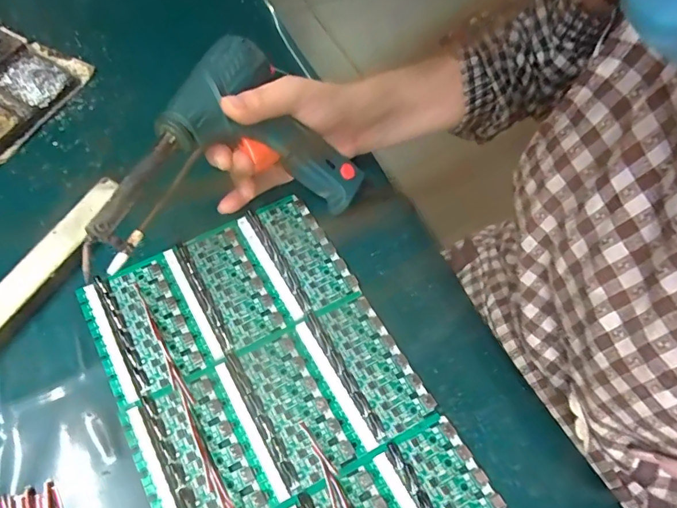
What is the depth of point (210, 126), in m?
0.30
